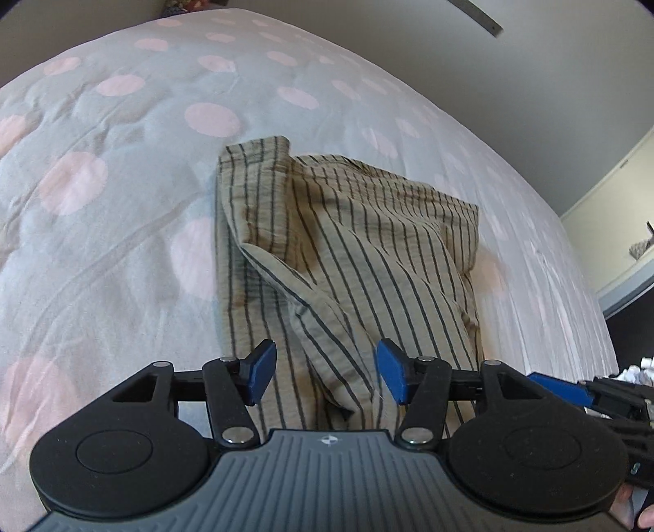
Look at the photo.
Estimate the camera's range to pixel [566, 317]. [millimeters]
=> From where the picture was taken, pixel [566, 317] is about 531mm away.
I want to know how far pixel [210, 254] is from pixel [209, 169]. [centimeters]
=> Measured point to point, pixel [210, 254] and pixel [209, 169] are 9.7cm apart.
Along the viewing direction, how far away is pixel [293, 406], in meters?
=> The camera sees pixel [293, 406] at a depth of 0.163m.
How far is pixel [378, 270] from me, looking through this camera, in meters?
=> The distance from the camera to pixel [378, 270] is 0.221m.
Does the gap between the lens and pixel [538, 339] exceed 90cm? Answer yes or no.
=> No
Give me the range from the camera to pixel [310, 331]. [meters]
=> Along the camera's viewing axis, pixel [310, 331] is 0.170m out.
